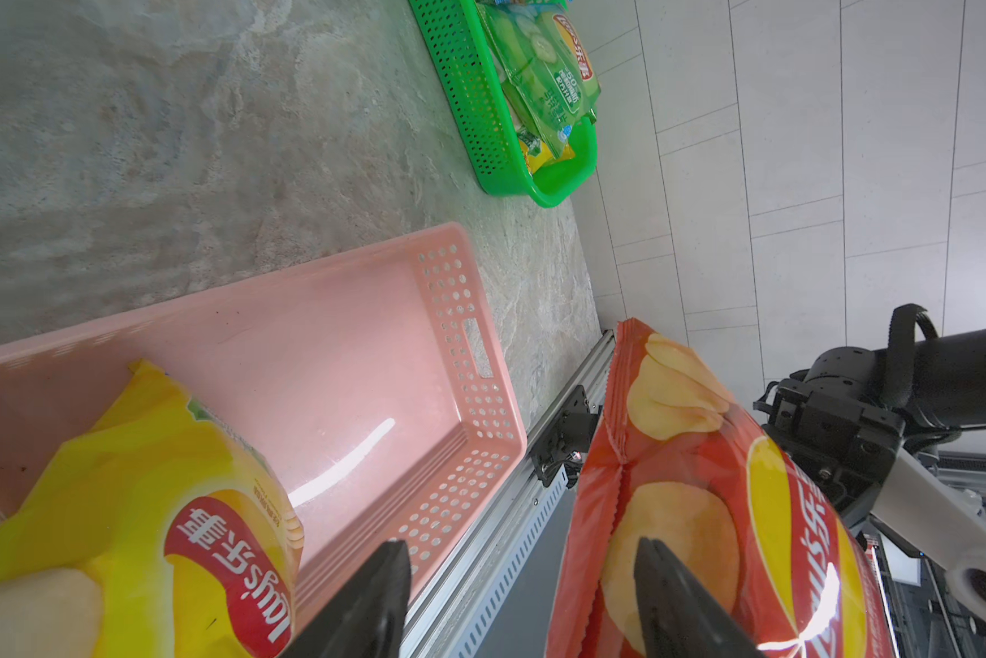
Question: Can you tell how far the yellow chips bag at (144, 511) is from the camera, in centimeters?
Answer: 14.6 centimeters

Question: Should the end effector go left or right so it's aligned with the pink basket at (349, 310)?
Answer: left

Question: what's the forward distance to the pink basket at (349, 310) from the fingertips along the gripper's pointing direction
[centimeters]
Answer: 26.7 centimeters

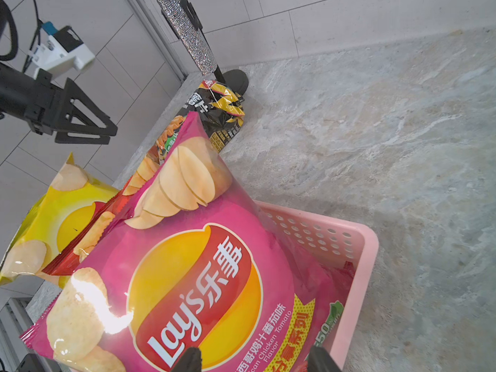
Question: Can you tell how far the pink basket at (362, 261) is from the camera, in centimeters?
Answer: 20.0 centimeters

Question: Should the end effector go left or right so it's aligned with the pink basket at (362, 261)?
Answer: right

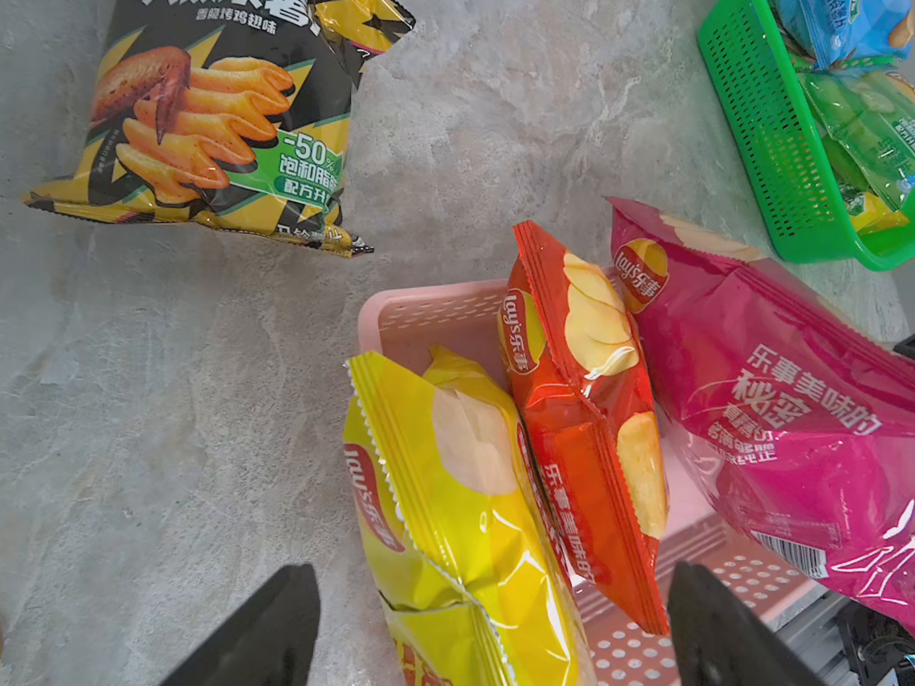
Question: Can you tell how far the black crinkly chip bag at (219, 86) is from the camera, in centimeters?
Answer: 24.0 centimeters

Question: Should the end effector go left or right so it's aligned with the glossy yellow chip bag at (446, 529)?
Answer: left

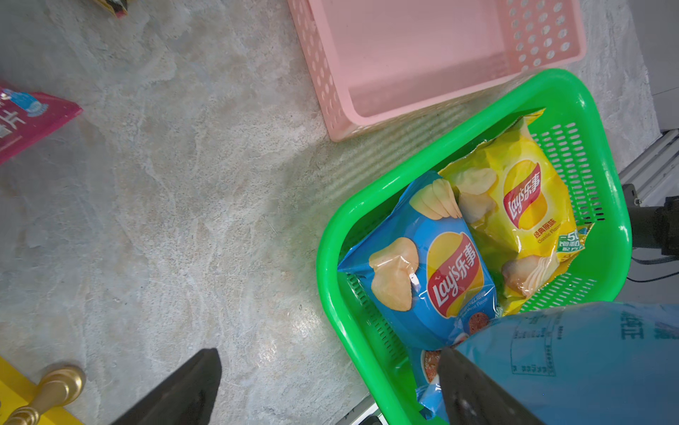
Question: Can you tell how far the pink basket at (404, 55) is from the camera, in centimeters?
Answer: 30.1 centimeters

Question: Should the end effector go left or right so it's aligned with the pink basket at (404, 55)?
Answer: right

